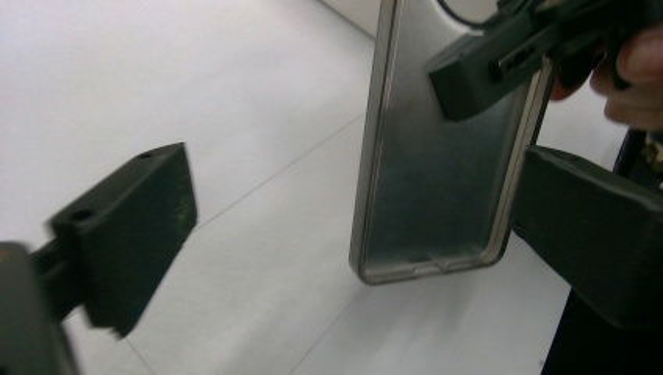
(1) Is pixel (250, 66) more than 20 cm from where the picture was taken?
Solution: yes
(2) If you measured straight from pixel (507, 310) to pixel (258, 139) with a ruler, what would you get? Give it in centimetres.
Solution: 20
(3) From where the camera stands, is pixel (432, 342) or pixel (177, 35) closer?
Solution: pixel (432, 342)
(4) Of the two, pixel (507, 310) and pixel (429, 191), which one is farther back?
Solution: pixel (507, 310)
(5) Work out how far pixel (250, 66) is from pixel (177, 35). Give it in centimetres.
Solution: 7
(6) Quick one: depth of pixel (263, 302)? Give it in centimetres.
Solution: 18
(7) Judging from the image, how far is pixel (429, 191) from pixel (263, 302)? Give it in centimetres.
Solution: 11
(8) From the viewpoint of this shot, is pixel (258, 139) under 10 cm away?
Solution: no
